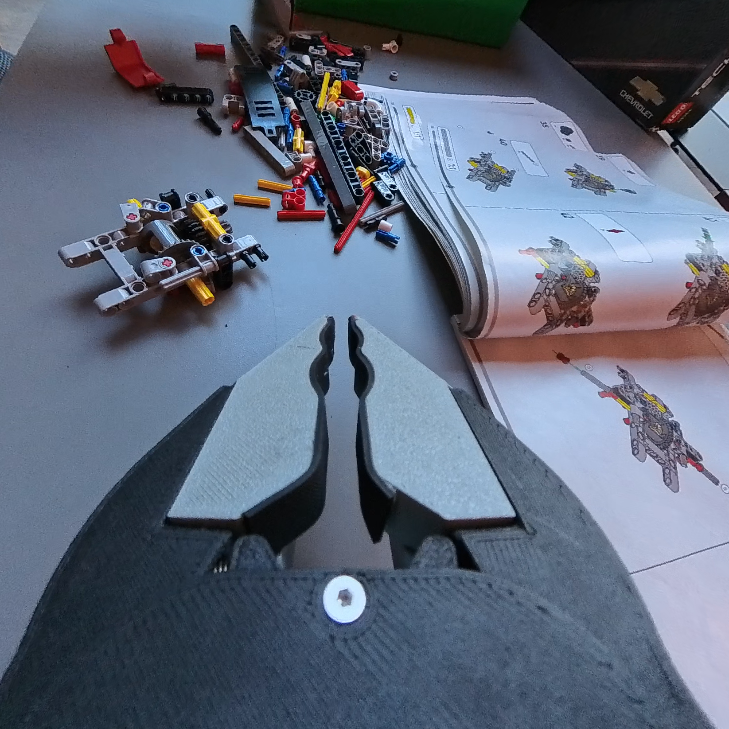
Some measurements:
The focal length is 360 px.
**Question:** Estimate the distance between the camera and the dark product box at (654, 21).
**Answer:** Around 351 mm.

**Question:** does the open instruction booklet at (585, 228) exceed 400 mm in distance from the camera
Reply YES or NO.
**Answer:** NO.

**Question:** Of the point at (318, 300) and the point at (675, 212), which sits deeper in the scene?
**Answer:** The point at (675, 212).

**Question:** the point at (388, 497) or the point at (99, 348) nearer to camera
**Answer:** The point at (388, 497).

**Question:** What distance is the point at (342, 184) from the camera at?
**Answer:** Around 234 mm.

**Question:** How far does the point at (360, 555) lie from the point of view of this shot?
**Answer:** Around 151 mm.

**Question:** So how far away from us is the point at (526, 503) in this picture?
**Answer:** Around 70 mm.

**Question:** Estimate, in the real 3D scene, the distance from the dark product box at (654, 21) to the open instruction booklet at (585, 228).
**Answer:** Around 319 mm.

